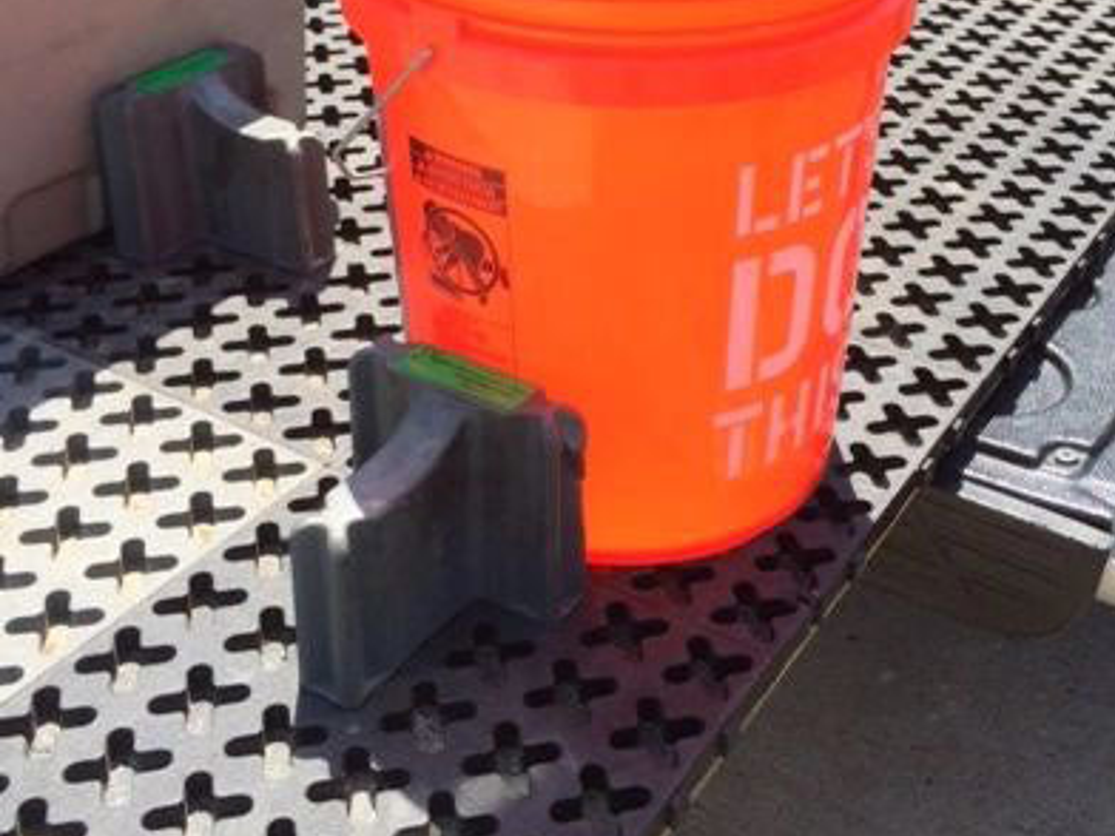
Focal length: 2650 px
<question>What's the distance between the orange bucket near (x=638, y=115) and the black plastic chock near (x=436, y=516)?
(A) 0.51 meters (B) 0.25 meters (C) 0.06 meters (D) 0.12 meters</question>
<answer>B</answer>
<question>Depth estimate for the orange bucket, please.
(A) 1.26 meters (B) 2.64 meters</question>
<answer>A</answer>
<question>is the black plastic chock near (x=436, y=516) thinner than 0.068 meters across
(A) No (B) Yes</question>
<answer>A</answer>
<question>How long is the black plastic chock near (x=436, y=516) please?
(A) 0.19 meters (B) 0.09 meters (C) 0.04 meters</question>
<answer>A</answer>
